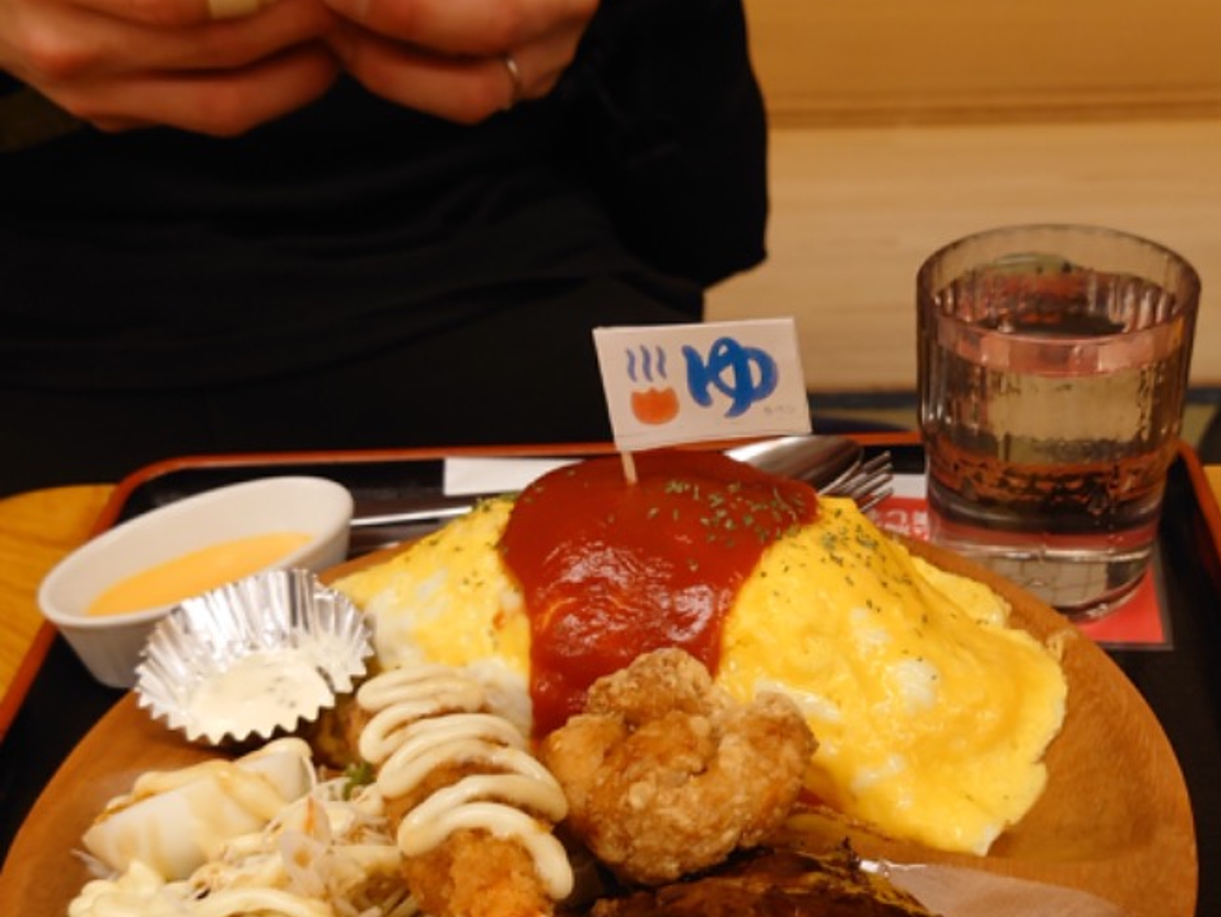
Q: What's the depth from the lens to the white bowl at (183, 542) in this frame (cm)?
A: Approximately 76.8 centimeters
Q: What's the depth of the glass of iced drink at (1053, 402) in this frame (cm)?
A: Approximately 73.2 centimeters
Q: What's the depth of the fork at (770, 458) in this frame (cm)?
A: Approximately 81.1 centimeters
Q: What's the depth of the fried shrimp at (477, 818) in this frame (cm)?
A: Approximately 61.1 centimeters
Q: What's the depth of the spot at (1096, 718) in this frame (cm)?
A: Approximately 69.8 centimeters
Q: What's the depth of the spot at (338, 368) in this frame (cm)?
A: Approximately 89.0 centimeters
